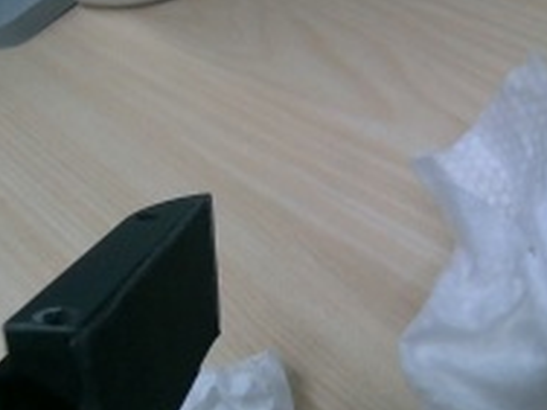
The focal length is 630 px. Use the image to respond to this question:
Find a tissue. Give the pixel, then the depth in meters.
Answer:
(539, 315), 0.123 meters

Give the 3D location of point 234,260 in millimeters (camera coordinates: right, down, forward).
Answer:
(-10, 16, 192)

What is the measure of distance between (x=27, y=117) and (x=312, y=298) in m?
0.13

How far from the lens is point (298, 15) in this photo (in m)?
0.25

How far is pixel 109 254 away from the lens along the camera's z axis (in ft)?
0.27

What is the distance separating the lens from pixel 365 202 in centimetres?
19.5

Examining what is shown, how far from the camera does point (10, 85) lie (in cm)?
25.8

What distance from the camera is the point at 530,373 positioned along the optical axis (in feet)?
0.41

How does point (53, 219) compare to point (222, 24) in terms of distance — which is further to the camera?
point (222, 24)

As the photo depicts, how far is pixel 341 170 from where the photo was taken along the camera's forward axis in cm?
20.4

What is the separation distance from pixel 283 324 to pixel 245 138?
0.07 meters

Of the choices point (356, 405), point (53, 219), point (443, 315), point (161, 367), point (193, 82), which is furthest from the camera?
point (193, 82)

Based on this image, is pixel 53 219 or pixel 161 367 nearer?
pixel 161 367

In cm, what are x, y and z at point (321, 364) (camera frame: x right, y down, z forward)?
(1.3, 4.2, 16.8)

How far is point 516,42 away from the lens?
224 millimetres

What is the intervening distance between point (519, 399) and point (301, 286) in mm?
72

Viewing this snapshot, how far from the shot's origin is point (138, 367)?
78mm

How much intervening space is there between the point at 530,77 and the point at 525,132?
0.045 ft
